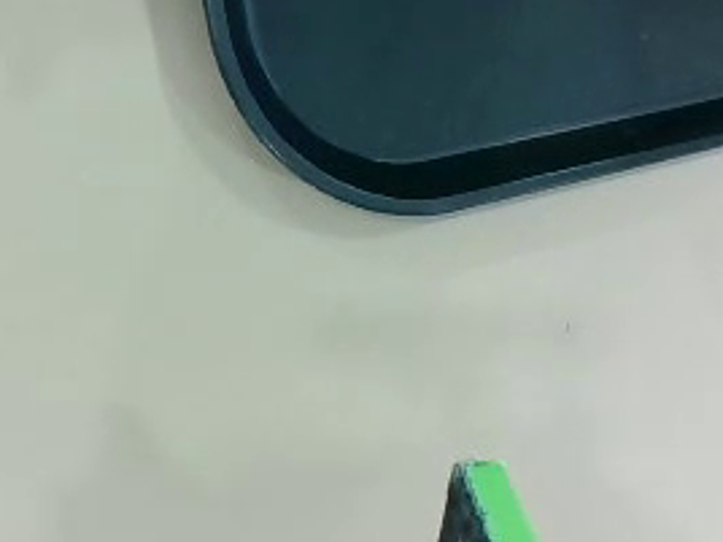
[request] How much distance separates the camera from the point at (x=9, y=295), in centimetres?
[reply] I'd estimate 25.0 centimetres.
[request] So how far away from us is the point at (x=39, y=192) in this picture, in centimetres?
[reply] Somewhere near 24.9 centimetres.
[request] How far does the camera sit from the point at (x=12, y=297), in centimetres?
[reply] Roughly 25.0 centimetres.
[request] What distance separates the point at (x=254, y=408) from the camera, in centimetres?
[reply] 28.0 centimetres.
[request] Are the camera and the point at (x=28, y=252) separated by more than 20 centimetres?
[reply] yes
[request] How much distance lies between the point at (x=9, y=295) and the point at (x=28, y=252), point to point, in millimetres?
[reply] roughly 13 millimetres
